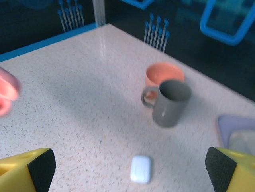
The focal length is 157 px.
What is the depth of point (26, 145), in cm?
38.3
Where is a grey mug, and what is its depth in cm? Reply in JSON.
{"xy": [171, 103], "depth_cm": 35.1}
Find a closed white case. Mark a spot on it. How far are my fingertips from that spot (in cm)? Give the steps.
Where the fingertips would meet: at (130, 155), depth ≈ 9.3 cm
Closed white case: at (141, 168), depth ≈ 33.7 cm
Ahead = object depth − fingertip depth = 33.7 − 9.3 = 24.4 cm
Right of the fingertips ≈ 2.8 cm
Down from the fingertips ≈ 12.0 cm
Total distance = √(ahead² + right² + down²) = √(24.4² + 2.8² + 12.0²) = 27.3 cm
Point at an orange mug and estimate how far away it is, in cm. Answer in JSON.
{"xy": [164, 72], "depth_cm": 50.8}
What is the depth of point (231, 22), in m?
0.448
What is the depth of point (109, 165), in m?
0.359
